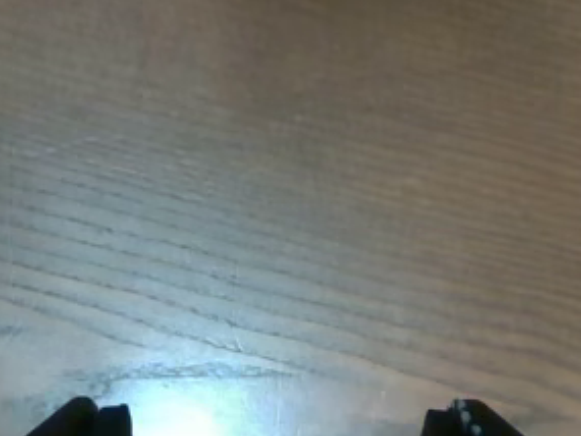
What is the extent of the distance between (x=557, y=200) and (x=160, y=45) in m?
0.163

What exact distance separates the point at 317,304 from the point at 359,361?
3.0 centimetres

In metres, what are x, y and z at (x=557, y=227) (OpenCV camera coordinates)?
(0.105, 0.004, 0.263)

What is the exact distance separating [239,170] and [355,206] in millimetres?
46

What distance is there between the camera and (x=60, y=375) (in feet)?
0.824

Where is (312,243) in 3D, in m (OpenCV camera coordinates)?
(0.008, 0.010, 0.253)

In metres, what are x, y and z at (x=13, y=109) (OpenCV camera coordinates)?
(-0.098, -0.038, 0.230)

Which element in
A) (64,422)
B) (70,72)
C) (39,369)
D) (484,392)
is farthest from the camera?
(484,392)

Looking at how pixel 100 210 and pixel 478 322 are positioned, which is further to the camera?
pixel 478 322

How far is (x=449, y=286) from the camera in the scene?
26.3 cm

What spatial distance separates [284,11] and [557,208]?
13.1 cm

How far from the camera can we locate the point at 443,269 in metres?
0.261

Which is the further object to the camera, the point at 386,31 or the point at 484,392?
the point at 484,392

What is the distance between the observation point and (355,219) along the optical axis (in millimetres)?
253

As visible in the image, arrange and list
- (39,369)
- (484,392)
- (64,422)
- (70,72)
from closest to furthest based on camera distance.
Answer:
(64,422) → (70,72) → (39,369) → (484,392)

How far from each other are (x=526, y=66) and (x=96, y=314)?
0.612ft

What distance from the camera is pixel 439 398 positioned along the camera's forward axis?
0.272 m

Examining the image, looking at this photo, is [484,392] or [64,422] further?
[484,392]

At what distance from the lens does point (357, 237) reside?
0.254 m

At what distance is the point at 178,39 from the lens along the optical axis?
0.232 meters

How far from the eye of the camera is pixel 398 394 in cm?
27.0

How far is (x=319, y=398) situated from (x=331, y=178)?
8.9 cm

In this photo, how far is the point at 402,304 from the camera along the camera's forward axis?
0.860ft
